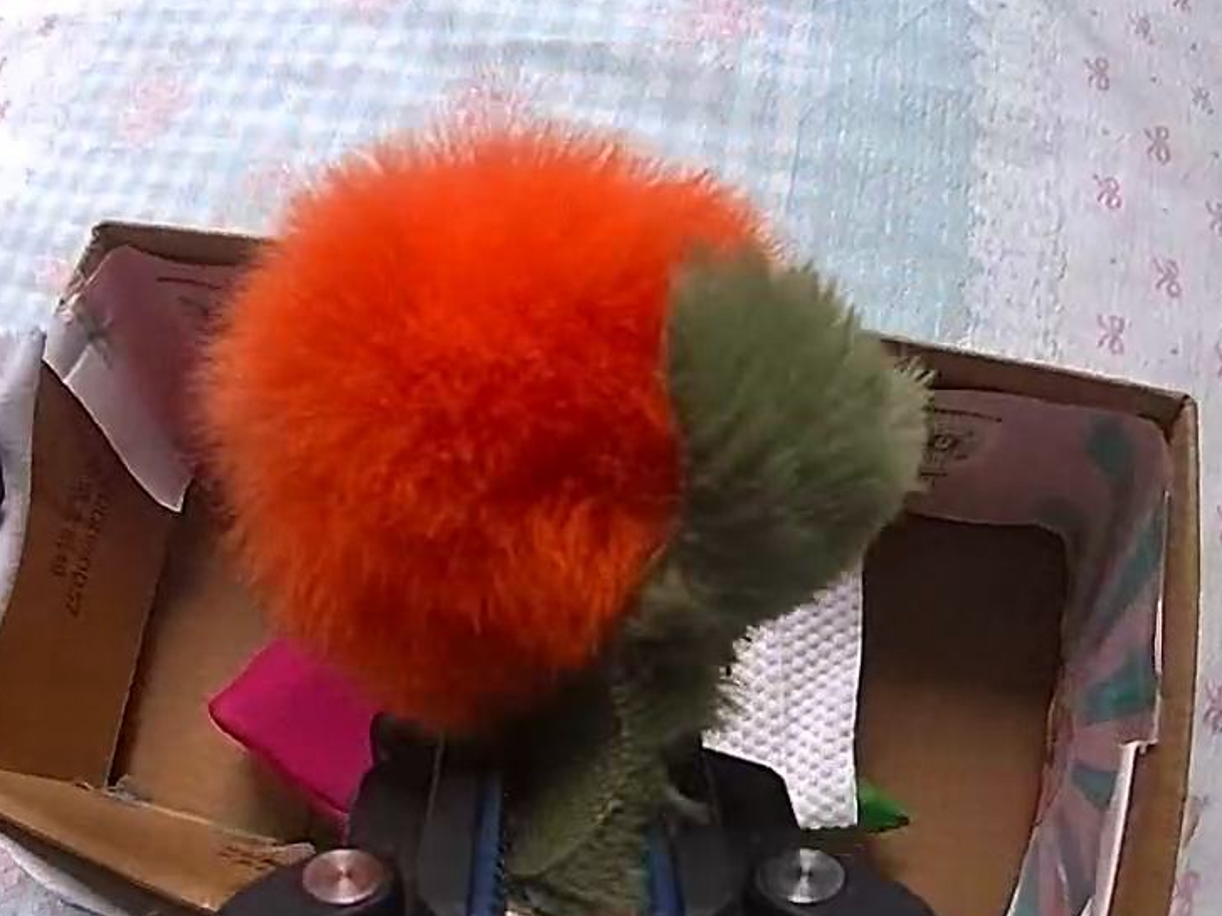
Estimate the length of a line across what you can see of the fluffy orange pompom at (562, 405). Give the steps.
Physical size ≈ 6.0 cm
Opposite edges: (369, 698), (711, 180)
Apparent size = √((711 - 369)² + (698 - 180)²) = 621 px
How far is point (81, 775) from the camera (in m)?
0.293
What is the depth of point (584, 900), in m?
0.099
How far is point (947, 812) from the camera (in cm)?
27.2
